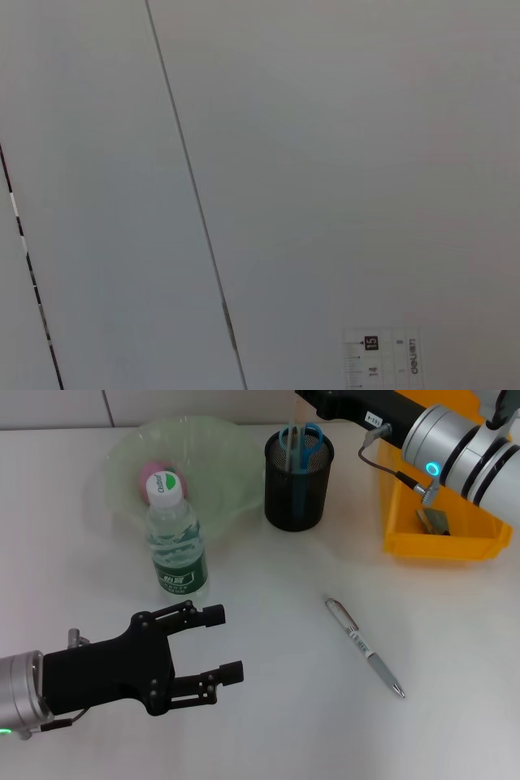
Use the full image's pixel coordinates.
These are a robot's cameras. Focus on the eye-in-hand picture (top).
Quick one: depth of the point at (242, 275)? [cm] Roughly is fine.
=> 44 centimeters
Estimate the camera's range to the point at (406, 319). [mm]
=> 342 millimeters
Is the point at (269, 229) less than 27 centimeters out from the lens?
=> No
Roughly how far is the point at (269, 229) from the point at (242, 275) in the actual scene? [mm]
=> 60 millimeters
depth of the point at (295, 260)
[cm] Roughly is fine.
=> 40 centimeters
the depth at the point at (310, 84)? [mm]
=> 358 millimeters
